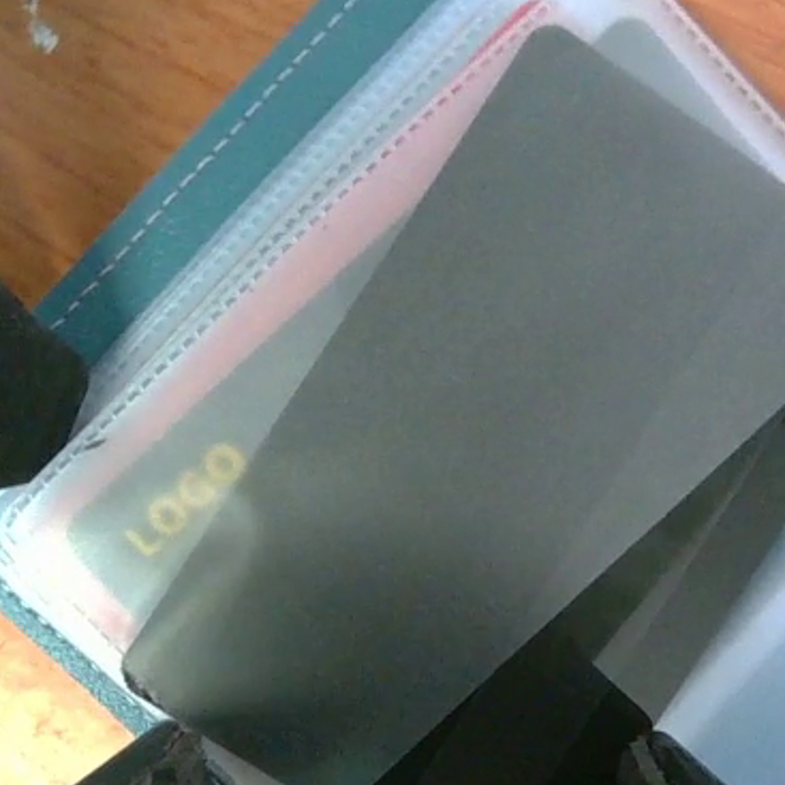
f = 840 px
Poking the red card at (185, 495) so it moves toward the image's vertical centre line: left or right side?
left
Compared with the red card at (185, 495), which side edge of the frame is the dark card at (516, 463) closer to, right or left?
right
